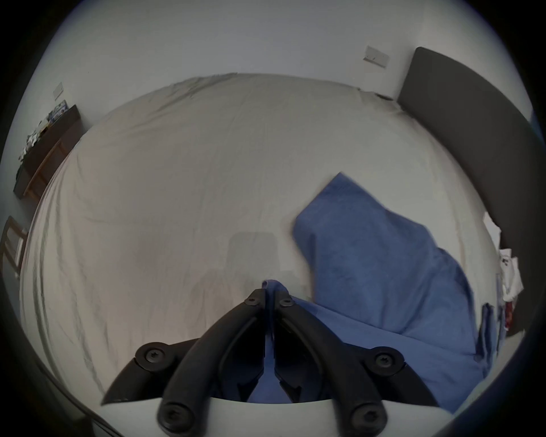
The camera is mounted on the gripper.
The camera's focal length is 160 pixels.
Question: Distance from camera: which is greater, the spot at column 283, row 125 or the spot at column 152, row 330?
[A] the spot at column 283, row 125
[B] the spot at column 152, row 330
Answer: A

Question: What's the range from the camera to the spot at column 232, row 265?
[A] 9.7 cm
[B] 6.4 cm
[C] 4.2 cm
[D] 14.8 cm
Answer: D

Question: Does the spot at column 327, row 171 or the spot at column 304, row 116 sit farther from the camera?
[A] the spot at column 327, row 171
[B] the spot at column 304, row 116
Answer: B

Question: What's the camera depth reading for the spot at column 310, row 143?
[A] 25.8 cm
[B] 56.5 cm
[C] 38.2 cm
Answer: A

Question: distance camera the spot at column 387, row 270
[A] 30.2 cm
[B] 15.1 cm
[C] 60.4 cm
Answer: B

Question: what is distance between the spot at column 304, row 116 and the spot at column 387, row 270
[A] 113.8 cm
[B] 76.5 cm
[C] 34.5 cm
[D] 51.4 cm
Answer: C

